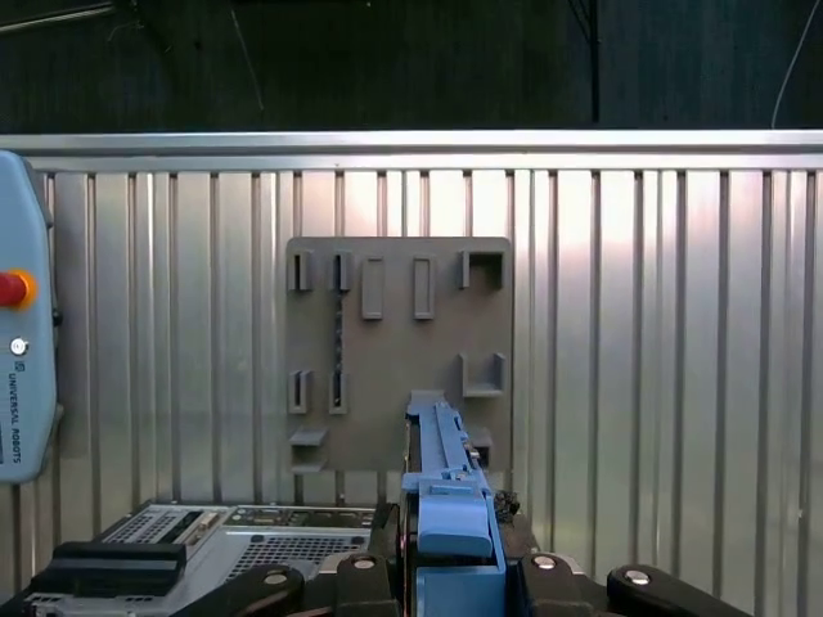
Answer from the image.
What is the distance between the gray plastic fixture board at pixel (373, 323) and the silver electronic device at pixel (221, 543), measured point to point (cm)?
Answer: 21.8 cm
